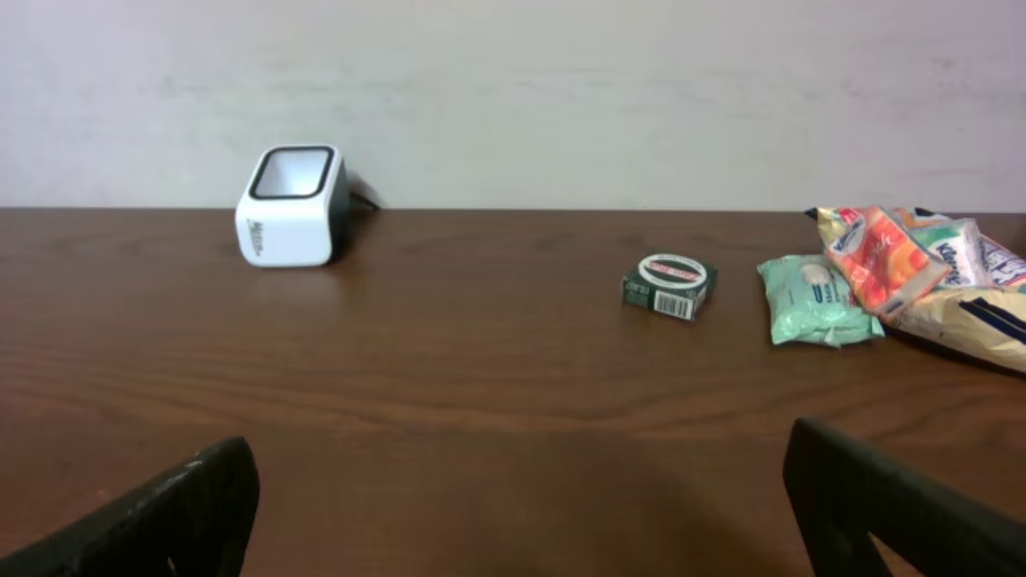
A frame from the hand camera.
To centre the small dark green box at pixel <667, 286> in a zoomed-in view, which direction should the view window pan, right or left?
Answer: Right
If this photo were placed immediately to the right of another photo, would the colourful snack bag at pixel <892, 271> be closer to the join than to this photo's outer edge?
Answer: No
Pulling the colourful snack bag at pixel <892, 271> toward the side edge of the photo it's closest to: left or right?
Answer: Right
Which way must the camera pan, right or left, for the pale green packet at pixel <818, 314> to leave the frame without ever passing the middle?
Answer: Left
